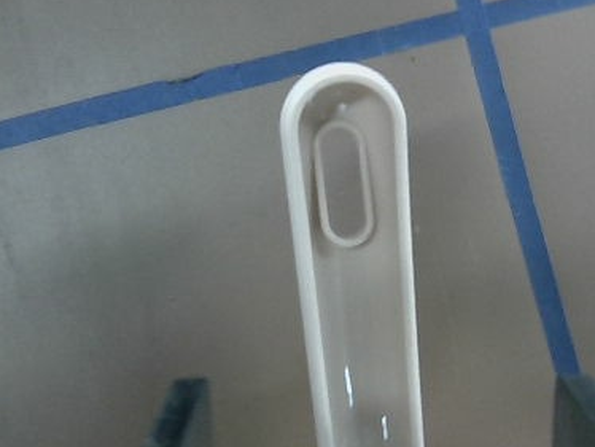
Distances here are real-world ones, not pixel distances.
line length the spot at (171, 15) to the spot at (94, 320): 11 cm
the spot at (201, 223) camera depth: 28 cm
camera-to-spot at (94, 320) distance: 28 cm
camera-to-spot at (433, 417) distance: 28 cm
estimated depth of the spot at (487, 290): 28 cm
